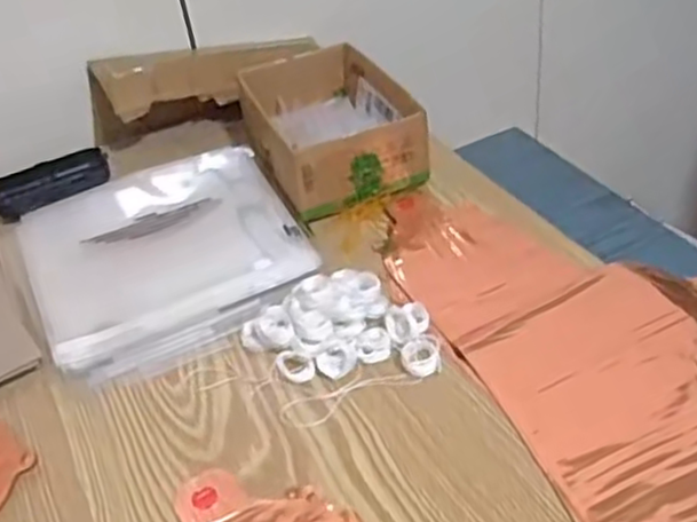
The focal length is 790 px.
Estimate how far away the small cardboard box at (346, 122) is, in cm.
75.0
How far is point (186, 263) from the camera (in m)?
0.647
